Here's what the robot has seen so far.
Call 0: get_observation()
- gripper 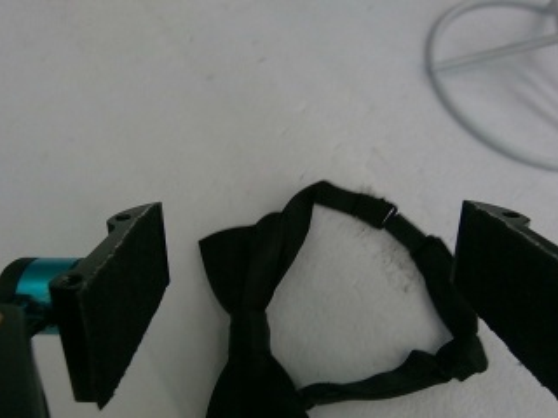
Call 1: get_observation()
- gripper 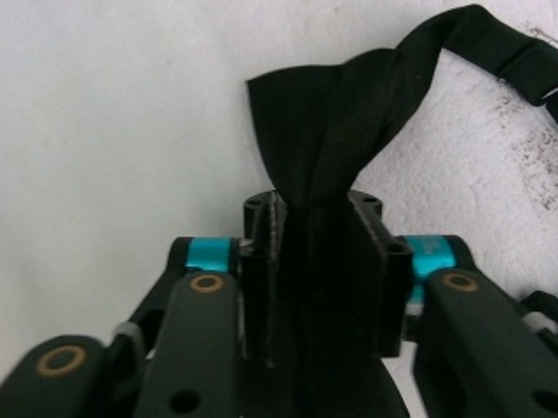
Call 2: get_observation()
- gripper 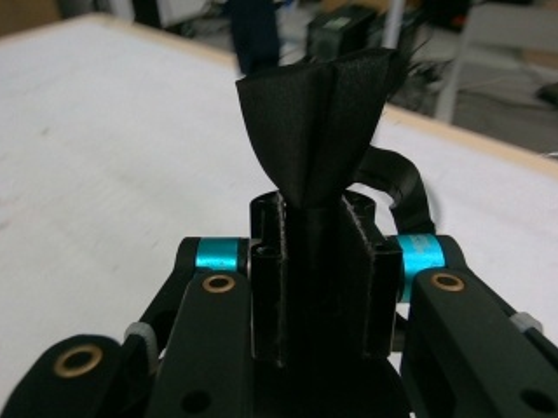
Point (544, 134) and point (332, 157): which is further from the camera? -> Point (544, 134).
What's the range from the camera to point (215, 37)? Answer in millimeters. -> 2392 mm.
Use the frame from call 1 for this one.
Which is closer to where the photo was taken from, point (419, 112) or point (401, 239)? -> Point (401, 239).
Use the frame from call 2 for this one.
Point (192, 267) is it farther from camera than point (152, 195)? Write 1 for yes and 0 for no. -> 0
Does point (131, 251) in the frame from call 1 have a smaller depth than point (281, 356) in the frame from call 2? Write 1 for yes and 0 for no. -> 0
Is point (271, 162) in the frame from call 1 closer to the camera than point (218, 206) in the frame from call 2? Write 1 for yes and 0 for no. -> 1
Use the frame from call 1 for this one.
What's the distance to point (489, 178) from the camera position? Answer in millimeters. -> 113 mm.
